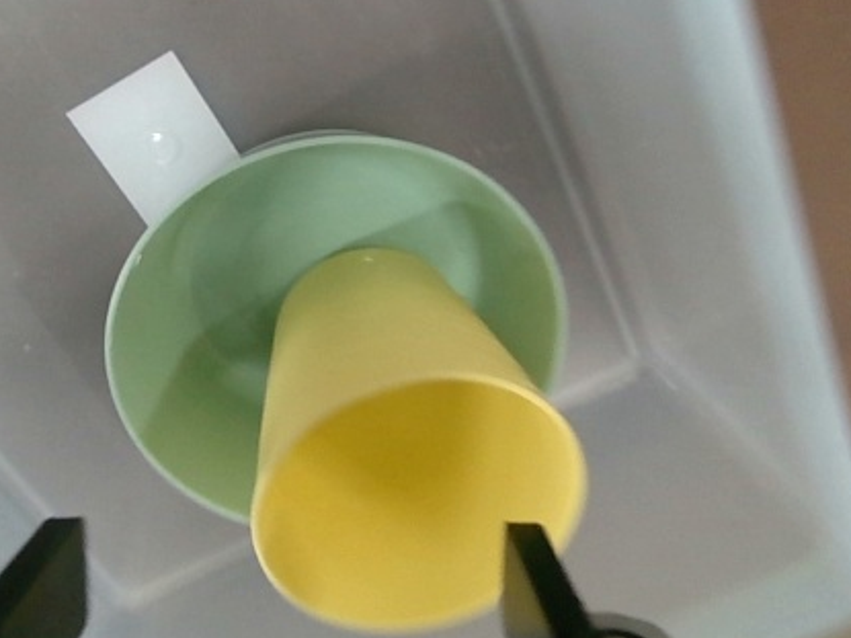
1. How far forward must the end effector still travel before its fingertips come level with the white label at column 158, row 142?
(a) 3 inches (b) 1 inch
a
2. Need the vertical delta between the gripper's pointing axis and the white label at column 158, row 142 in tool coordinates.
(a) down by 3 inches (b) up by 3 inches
b
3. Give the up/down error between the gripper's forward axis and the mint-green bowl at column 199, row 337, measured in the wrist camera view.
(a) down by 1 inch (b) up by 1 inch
b
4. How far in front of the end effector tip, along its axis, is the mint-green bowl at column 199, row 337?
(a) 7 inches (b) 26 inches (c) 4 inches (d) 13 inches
c
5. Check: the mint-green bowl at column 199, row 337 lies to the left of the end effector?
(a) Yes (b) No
a
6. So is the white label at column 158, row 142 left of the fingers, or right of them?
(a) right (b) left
b
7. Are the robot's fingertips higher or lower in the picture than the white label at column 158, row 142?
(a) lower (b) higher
a
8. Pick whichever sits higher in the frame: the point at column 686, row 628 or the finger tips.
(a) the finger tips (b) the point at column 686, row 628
a
